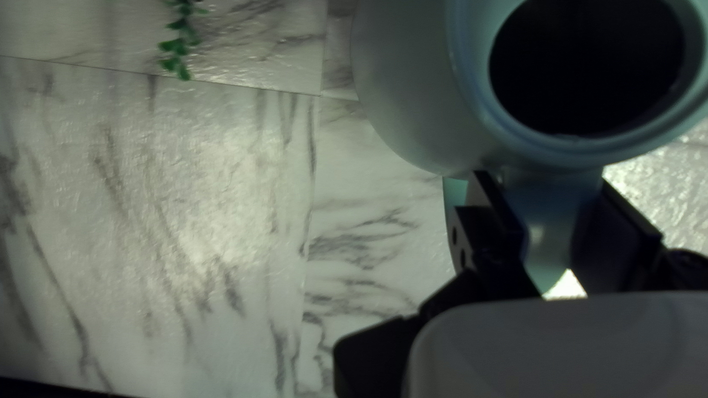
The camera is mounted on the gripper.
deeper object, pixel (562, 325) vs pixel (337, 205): pixel (337, 205)
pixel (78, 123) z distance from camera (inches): 13.5
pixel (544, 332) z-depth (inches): 2.8
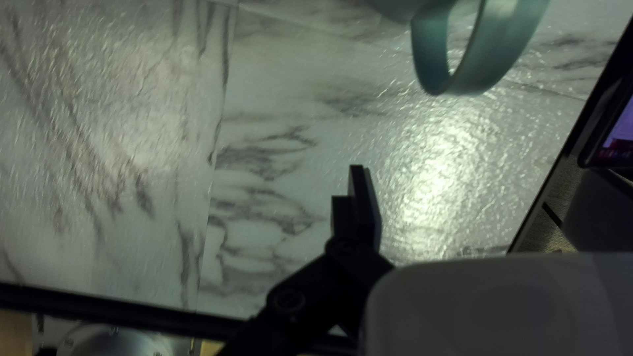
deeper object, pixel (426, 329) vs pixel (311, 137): pixel (311, 137)
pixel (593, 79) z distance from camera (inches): 11.9
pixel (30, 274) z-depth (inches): 14.4
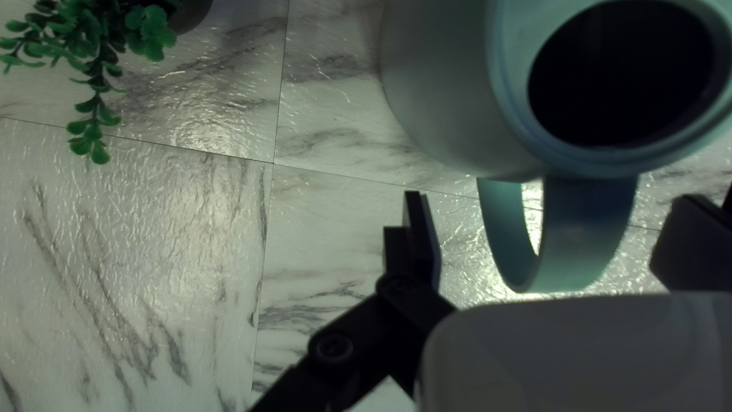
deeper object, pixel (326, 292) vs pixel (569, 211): pixel (326, 292)
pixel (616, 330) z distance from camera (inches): 2.8
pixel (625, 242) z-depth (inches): 11.4
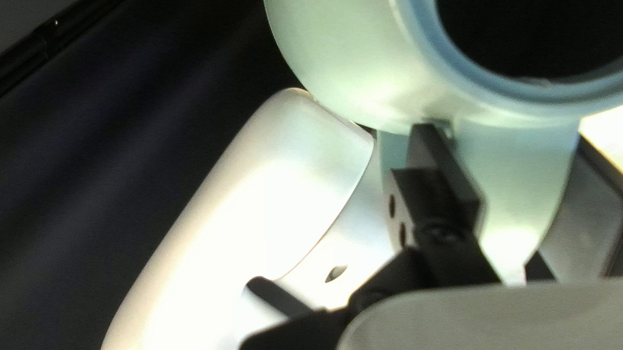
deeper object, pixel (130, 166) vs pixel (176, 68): pixel (176, 68)
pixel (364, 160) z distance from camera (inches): 11.2
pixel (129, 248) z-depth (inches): 22.4
